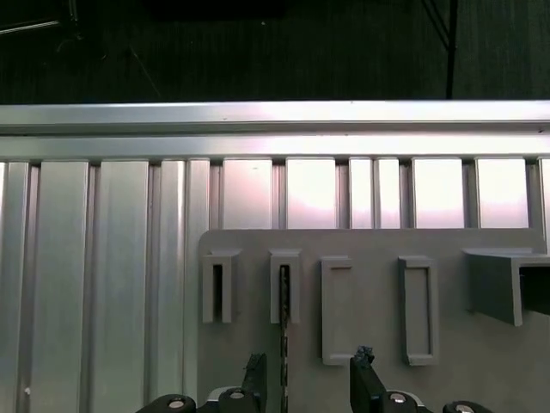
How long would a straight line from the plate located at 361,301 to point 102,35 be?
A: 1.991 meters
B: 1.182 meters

B

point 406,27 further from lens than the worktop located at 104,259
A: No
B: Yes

B

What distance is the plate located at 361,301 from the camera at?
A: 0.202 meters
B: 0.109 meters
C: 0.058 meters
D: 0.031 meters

A

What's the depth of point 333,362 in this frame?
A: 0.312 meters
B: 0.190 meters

B

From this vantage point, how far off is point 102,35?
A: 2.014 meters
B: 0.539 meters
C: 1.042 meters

C

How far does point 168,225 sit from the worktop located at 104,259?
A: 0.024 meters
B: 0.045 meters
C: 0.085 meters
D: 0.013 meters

B

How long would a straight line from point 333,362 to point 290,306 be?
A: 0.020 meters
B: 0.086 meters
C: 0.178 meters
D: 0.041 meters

D

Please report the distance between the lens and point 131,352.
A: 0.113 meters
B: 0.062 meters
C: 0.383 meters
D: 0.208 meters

D

